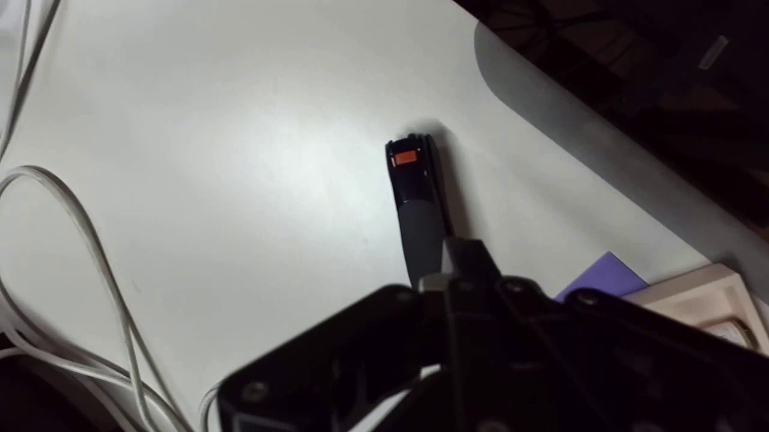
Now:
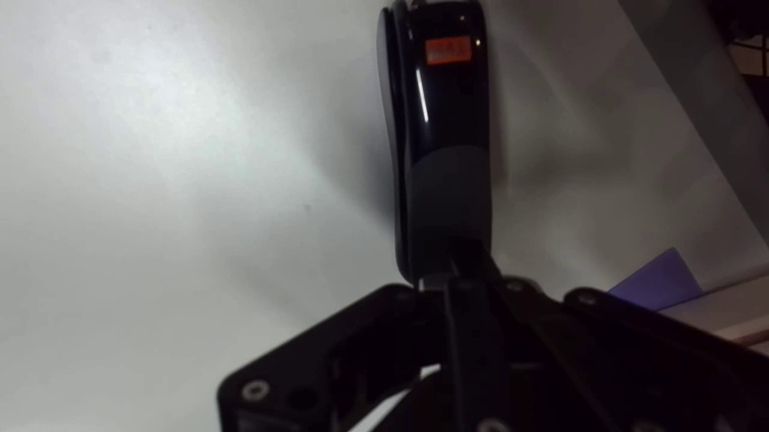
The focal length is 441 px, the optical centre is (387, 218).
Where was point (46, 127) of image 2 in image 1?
[256, 207]
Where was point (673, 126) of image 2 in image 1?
[578, 172]
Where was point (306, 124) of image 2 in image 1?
[363, 194]
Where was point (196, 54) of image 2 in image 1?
[313, 168]
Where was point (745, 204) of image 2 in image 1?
[658, 218]
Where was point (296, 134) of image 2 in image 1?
[359, 200]
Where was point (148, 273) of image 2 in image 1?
[296, 277]
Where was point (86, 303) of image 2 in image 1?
[270, 293]
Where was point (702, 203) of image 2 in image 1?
[620, 219]
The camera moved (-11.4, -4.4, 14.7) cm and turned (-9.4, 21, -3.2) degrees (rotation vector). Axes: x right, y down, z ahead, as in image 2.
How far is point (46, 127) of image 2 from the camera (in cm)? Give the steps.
In image 1: (256, 207)
Lens distortion: small
With the camera's turn undone = (256, 207) rotated by (9.4, -21, 3.2) degrees = (45, 108)
Parallax in y = 108 − 127 = -19 px
Pixels from centre = 108 − 218 = -110 px
Depth = (focal length × move down − pixels from centre × move ahead) / parallax = (441 × (-4.4) − (-110) × 14.7) / (-19) = (-1940.4 − (-1617)) / (-19) = -323.4 / (-19) = 17.0 cm
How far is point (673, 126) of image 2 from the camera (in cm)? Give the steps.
In image 1: (578, 172)
Lens distortion: small
With the camera's turn undone = (578, 172) rotated by (9.4, -21, 3.2) degrees = (412, 109)
Parallax in x = 412 − 673 = -261 px
Pixels from centre = 412 − 387 = 25 px
Depth = (focal length × move right − pixels from centre × move ahead) / parallax = (441 × (-11.4) − 25 × 14.7) / (-261) = (-5027.4 − 367.5) / (-261) = -5394.9 / (-261) = 20.7 cm
